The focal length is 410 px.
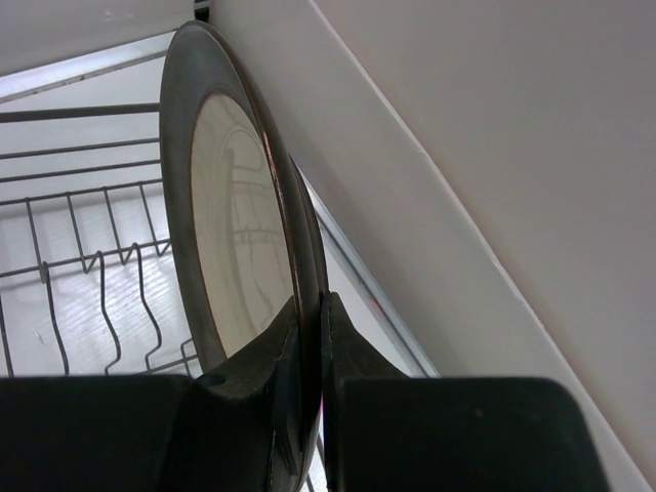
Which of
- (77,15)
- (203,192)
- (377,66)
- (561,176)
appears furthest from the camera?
(77,15)

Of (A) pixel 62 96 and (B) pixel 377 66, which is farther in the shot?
(A) pixel 62 96

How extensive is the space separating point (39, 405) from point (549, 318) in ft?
1.21

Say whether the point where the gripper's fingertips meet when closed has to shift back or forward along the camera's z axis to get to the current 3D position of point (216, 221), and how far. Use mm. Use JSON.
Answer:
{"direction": "forward", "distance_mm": 85}

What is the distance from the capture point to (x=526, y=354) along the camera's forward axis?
374mm

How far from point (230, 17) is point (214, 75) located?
35.5 centimetres

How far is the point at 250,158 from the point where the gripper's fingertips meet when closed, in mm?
72

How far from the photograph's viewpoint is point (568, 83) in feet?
0.76

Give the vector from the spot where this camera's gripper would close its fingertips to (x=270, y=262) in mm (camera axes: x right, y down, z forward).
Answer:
(-23, -13, 43)

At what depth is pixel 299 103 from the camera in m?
0.44

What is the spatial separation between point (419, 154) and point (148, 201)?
0.27 meters

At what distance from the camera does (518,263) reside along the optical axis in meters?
0.33

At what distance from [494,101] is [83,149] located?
1.220 feet

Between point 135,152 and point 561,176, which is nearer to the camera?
point 561,176

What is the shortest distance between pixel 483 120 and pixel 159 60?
37.0 cm

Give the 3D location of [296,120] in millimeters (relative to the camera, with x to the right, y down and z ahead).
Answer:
(-38, -147, 463)

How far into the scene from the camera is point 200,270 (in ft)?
0.89

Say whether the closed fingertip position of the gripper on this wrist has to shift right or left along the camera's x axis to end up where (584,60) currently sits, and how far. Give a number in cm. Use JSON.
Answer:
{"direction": "right", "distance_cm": 14.6}

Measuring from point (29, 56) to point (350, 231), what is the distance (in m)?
0.38

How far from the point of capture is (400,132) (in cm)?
35.8

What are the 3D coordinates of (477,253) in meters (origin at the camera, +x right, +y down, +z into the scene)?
(0.131, 0.004, 0.360)

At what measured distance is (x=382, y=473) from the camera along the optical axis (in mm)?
29

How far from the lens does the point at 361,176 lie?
42.8cm

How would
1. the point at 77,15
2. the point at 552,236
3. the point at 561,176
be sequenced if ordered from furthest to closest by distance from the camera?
1. the point at 77,15
2. the point at 552,236
3. the point at 561,176

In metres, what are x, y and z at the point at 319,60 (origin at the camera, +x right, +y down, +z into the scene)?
(-0.010, -0.181, 0.389)

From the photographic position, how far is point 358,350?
0.297 ft
